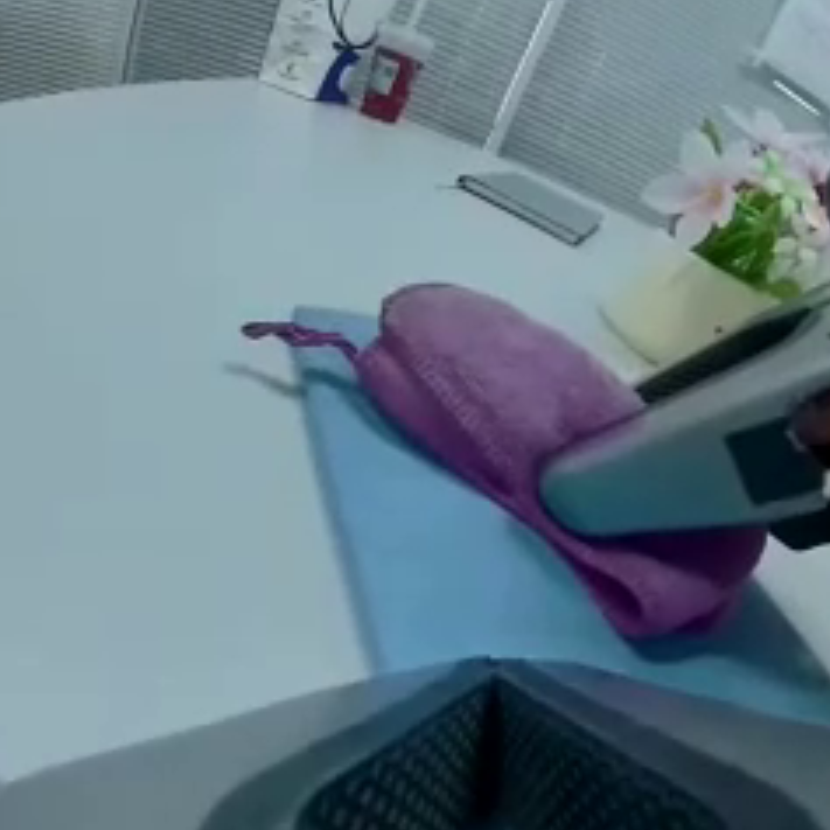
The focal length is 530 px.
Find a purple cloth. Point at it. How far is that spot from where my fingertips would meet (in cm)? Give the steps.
Where the fingertips would meet: at (523, 638), depth ≈ 11.0 cm
Purple cloth: at (464, 372), depth ≈ 15.8 cm
Ahead = object depth - fingertip depth = 15.8 - 11.0 = 4.8 cm
Right of the fingertips ≈ -1.5 cm
Down from the fingertips ≈ -6.0 cm
Distance = √(ahead² + right² + down²) = √(4.8² + (-1.5)² + (-6.0)²) = 7.8 cm
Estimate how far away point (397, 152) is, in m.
0.602
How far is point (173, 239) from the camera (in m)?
0.229
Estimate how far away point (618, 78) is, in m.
1.252
